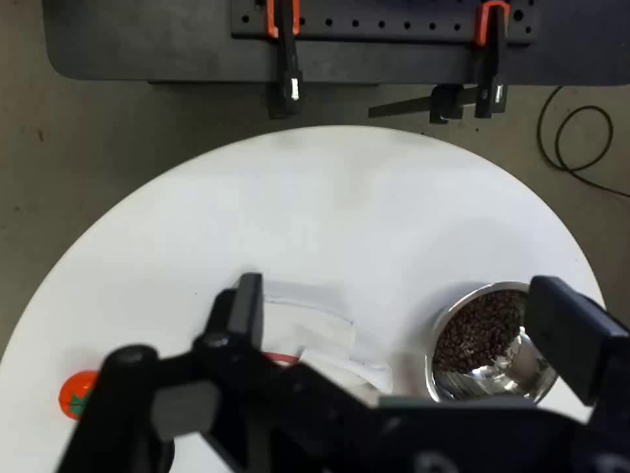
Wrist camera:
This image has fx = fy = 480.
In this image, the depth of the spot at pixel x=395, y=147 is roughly 24.4 inches.
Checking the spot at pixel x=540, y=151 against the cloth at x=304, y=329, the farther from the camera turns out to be the spot at pixel x=540, y=151.
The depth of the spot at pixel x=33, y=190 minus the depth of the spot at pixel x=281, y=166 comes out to 29.7 inches.
